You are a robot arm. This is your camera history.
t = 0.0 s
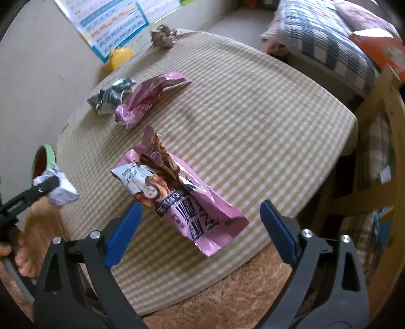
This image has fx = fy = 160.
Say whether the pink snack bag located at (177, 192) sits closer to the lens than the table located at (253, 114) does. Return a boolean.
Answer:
true
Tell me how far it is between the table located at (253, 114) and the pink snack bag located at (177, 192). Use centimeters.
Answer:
14.2
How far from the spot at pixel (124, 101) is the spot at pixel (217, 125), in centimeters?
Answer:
16.6
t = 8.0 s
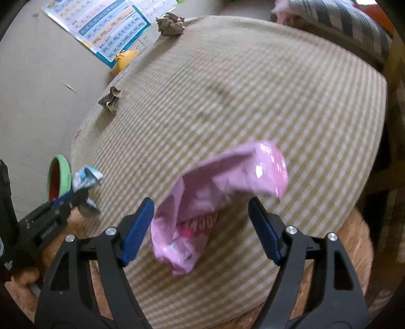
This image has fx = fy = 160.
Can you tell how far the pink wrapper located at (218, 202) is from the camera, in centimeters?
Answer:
10.2
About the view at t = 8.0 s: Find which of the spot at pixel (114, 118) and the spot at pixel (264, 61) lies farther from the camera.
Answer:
spot at pixel (114, 118)
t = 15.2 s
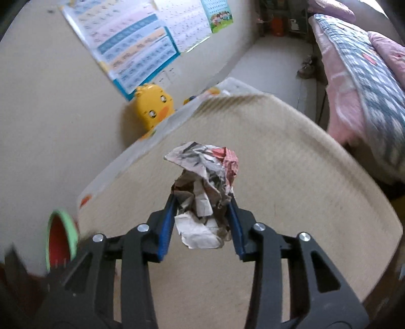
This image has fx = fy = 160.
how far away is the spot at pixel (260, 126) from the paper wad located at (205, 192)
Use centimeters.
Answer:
19.7
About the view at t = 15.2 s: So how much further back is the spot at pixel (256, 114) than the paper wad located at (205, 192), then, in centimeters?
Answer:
16.6
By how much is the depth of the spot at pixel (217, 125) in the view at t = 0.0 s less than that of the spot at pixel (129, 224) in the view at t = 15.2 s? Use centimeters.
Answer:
3.3
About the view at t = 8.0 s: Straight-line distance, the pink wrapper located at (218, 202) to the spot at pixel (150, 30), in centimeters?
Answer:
101.3
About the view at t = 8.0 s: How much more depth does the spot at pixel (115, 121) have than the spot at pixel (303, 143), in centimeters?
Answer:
13.4
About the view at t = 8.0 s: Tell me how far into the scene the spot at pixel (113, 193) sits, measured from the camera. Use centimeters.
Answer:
19.5
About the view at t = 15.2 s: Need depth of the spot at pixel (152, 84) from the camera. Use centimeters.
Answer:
58.7
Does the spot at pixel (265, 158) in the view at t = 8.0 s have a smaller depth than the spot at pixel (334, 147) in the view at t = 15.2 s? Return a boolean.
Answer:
true
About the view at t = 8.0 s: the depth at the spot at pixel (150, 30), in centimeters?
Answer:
64.9
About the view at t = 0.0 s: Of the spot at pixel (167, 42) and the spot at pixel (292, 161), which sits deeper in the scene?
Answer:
spot at pixel (167, 42)
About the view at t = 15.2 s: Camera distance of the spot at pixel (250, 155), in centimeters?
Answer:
23.2
